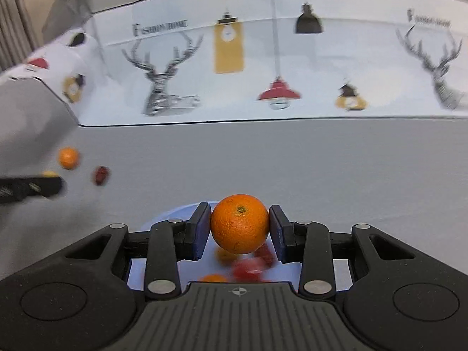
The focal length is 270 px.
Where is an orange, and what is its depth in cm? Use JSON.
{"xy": [239, 218], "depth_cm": 13.3}
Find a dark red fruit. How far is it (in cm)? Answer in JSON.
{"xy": [247, 269], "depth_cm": 24.0}
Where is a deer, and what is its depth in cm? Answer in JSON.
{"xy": [454, 99], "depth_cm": 43.0}
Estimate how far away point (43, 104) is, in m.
0.41
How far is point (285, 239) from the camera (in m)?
0.10
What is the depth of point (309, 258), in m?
0.07
